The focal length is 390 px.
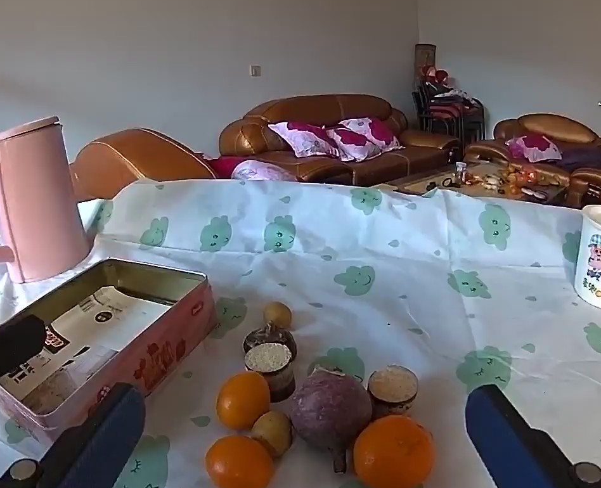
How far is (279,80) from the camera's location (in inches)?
122.34

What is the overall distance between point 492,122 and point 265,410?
4590 mm

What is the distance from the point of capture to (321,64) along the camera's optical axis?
3.362 m

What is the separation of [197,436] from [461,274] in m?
0.334

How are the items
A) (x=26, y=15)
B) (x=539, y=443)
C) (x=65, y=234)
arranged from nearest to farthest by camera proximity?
(x=539, y=443), (x=65, y=234), (x=26, y=15)

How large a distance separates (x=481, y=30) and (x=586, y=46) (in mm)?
1256

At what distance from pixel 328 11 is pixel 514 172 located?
7.814 ft

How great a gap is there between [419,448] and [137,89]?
2.716m

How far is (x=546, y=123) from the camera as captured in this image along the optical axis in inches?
127.69

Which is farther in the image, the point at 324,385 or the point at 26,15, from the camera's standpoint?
the point at 26,15

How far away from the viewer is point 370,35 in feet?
12.111

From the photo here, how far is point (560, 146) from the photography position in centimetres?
302.9

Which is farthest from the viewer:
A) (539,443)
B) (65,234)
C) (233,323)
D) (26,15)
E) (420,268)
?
(26,15)

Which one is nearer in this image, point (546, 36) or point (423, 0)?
point (546, 36)

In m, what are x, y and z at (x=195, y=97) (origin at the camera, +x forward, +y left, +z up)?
(2.657, 0.767, 1.085)

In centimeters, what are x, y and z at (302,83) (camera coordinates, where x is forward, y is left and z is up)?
(327.6, -1.7, 143.3)

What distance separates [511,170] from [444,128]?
2.025 m

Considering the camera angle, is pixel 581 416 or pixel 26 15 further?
pixel 26 15

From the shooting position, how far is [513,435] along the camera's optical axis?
7.2 cm

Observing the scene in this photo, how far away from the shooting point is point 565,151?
2.929 metres

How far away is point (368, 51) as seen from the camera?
12.221 ft

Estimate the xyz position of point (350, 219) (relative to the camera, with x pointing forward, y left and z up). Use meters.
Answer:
(0.506, -0.066, 0.032)

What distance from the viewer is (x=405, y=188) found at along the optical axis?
1950 millimetres
